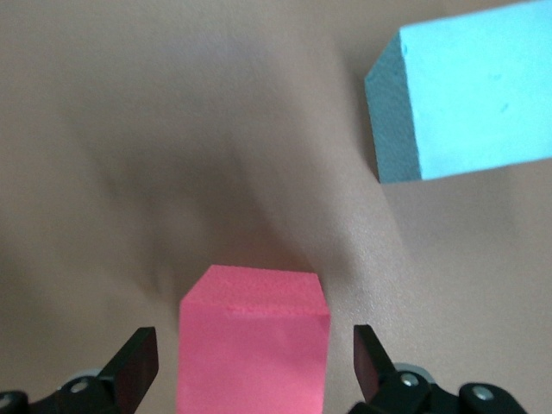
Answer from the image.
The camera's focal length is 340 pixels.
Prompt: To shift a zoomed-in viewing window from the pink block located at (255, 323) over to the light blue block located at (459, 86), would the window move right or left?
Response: right

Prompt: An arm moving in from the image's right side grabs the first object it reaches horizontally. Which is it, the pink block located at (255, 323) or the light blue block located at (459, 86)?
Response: the light blue block

